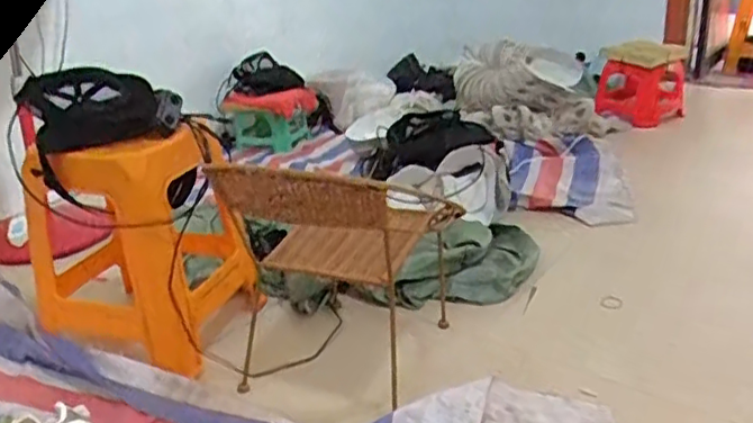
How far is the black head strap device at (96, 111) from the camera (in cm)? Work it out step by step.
Endpoints: (35, 115), (177, 93)
Actual span ~ 27.2 cm
Span in the image = sqrt((177 - 35)**2 + (115 - 93)**2) = 144 px
Focal length ~ 680 px
Depth = focal length * actual span / span in the image = 680 * 27.2 / 144 = 128.4 cm
